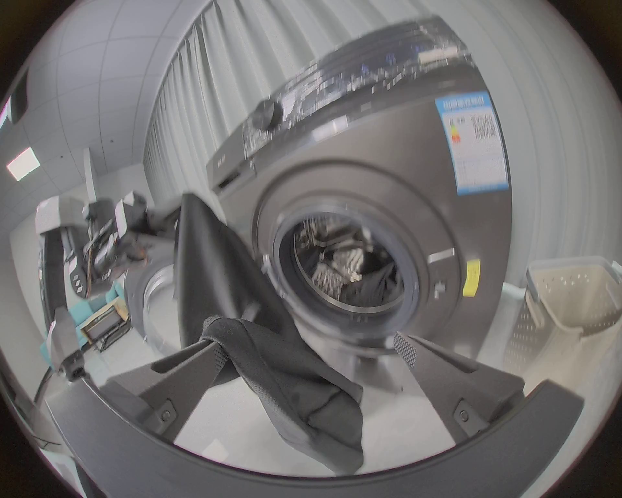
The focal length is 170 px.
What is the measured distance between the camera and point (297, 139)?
0.231 metres

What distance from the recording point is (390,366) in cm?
35.1

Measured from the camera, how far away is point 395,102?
0.470 feet

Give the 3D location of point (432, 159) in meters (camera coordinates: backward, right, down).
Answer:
(-0.154, 0.139, -0.103)

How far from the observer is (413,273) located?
234mm

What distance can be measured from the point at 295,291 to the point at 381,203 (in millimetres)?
323

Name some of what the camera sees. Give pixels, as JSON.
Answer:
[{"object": "garment", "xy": [286, 382]}]

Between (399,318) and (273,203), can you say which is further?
(273,203)

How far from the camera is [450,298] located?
0.211 metres

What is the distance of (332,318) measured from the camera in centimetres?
43.2

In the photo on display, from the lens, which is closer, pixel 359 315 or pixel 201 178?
pixel 359 315

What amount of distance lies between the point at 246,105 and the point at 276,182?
95.6 cm

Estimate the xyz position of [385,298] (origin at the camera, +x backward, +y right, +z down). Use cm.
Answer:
(-40.7, 19.1, 13.0)

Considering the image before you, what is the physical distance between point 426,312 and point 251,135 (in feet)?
1.485

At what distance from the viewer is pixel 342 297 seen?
21.67 inches

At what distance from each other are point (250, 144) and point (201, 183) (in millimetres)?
1519

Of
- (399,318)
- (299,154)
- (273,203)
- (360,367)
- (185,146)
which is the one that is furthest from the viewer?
(185,146)

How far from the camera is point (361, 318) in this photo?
1.361 feet
